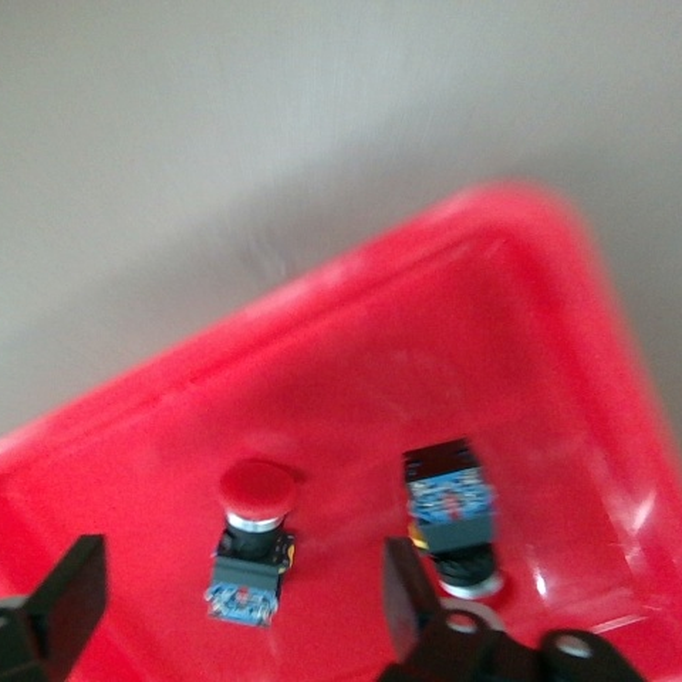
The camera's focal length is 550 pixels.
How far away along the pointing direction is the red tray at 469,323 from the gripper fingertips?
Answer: 93 millimetres forward.
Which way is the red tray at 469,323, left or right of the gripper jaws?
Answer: Right.
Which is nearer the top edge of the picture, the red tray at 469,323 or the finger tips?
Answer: The red tray at 469,323.
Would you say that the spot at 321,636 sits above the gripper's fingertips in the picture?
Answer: No.
